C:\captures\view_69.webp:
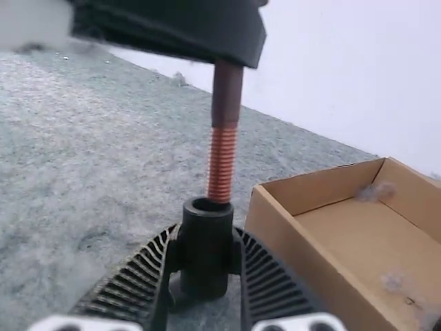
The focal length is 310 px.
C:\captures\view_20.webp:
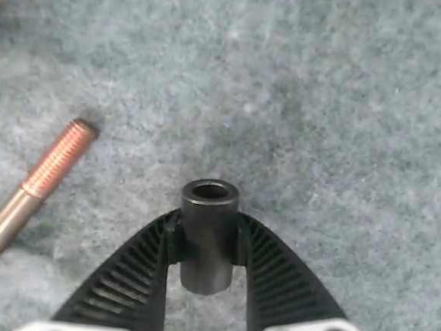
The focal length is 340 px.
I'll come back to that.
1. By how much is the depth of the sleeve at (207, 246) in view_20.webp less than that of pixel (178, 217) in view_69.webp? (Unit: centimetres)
13.8 cm
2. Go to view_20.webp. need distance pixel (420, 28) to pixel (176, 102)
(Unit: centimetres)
8.8 cm
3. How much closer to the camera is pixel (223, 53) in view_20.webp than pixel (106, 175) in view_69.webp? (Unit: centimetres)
16.5 cm
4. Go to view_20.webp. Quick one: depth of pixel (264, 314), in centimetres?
8.5 cm
